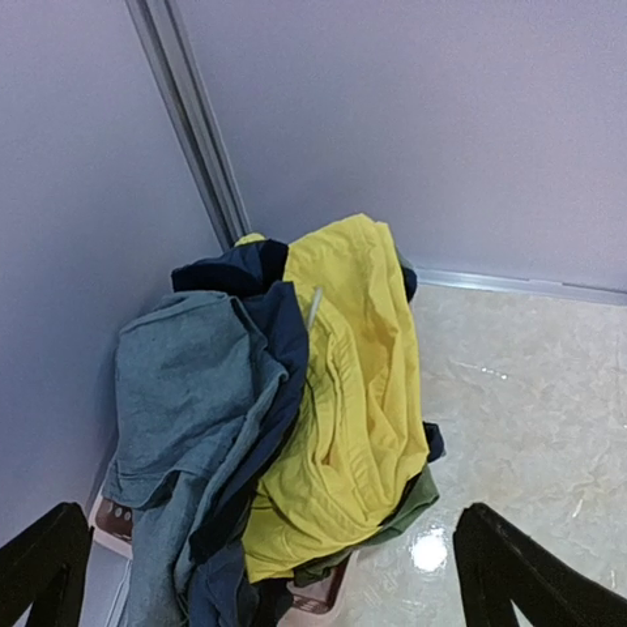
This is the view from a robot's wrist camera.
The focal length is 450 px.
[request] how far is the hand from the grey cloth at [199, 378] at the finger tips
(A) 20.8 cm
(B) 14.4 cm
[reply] A
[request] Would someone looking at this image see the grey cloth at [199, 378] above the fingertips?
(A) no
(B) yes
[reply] B
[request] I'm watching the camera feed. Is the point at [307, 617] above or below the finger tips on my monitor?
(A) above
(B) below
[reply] B
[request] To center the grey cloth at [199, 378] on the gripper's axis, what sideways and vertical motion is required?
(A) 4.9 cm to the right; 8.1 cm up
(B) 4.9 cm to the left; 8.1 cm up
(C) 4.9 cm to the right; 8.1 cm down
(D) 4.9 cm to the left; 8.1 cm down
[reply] D
